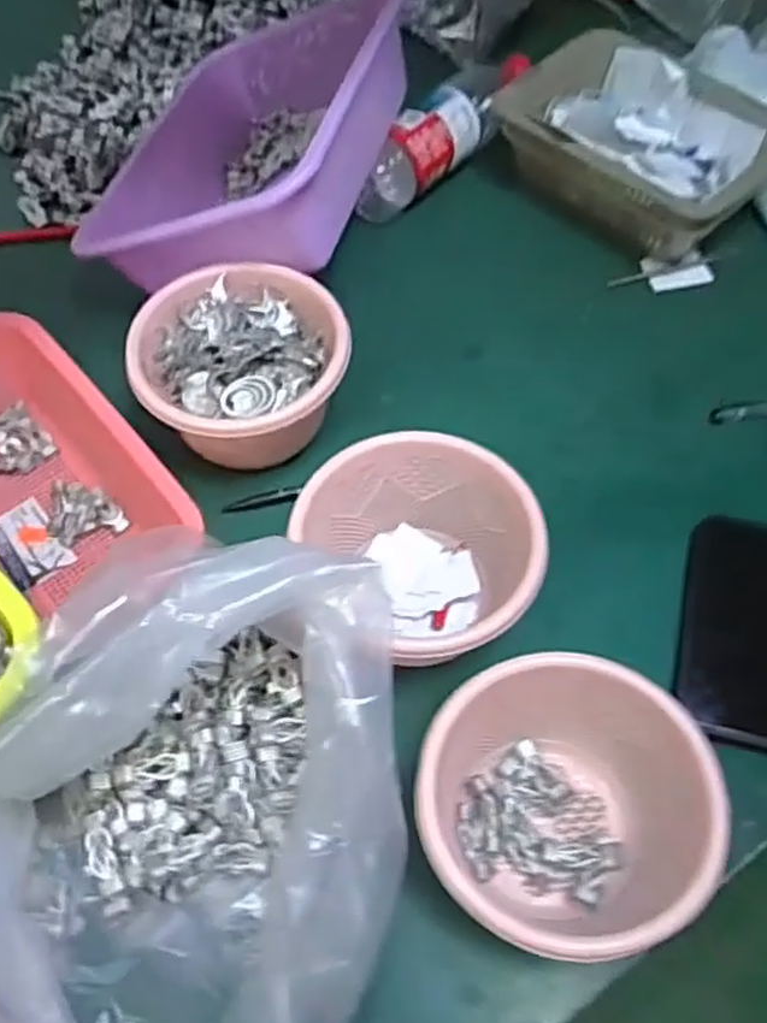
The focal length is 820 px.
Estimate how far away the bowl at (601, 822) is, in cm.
44.7
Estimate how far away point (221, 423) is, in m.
0.557
